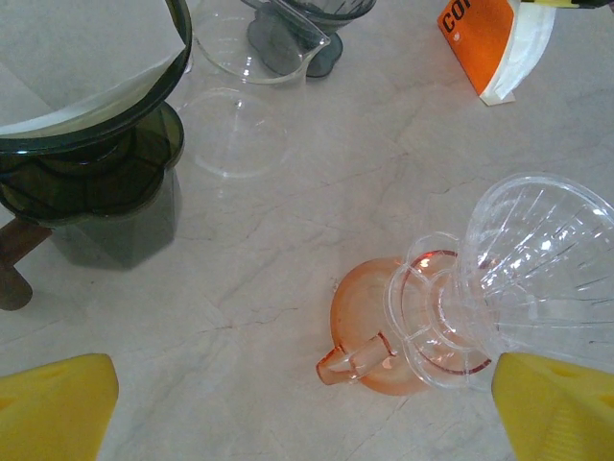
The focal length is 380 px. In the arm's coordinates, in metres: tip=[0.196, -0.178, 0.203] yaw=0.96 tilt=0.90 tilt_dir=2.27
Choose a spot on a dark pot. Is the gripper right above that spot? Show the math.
Dark pot: at (106, 192)
Spot straight below the gripper: (220, 386)
Offset right in the picture: about -0.073 m
Offset up in the picture: about 0.085 m
Picture right, in the arm's axes = (cos(yaw), sin(yaw)) = (cos(0.96), sin(0.96)) = (0.574, 0.819)
Picture up, in the arm's axes = (-sin(yaw), cos(yaw)) = (-0.819, 0.574)
Move = offset right * picture right + offset up * picture up = -0.073 * (0.574, 0.819) + 0.085 * (-0.819, 0.574) = (-0.112, -0.011) m
New position = tip + move = (0.196, -0.178) + (-0.112, -0.011) = (0.084, -0.189) m
Distance to move = sqrt((-0.112)^2 + (-0.011)^2) = 0.113 m
Lined up (within 0.02 m)? 0.113 >= 0.02, so no
